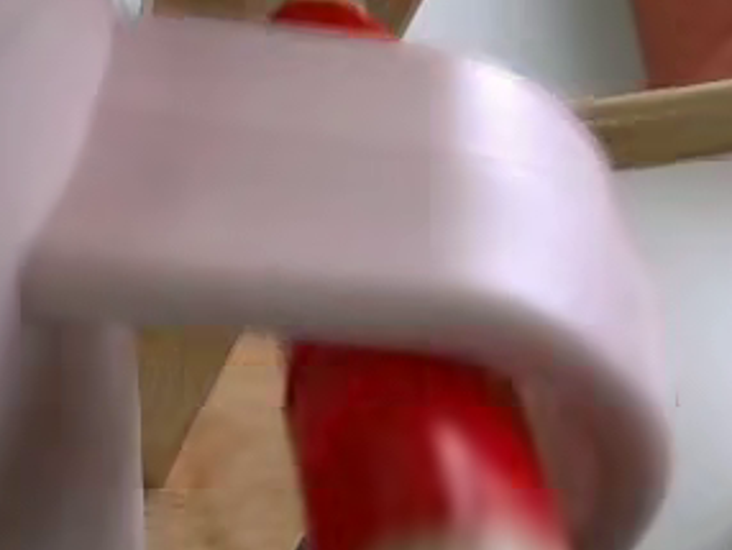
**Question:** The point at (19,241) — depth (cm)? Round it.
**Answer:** 5 cm.

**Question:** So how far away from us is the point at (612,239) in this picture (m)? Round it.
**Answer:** 0.06 m.

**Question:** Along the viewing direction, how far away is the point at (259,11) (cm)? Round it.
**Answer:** 9 cm.

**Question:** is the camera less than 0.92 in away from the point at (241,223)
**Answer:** No.

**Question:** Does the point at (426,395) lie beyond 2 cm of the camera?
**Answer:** Yes.

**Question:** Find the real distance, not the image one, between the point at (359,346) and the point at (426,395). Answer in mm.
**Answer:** 4 mm.

